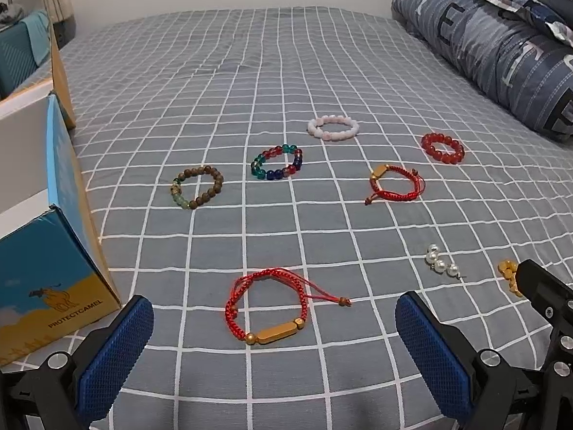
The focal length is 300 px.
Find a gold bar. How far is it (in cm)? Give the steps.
Pixel: (277, 333)
Edge pixels: (257, 338), (297, 326)
Span in the image = sqrt((297 - 257)^2 + (338 - 326)^2) = 42 px
Actual span ≈ 2.9 cm
Depth = focal length * actual span / span in the image = 300 * 2.9 / 42 = 20.7 cm
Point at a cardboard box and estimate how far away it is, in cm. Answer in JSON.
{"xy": [40, 286], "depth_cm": 15.1}
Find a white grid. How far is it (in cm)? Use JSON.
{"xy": [172, 89], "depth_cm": 54.5}
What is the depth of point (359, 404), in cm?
16.3
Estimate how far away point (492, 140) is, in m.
0.427
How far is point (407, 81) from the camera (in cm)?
62.5
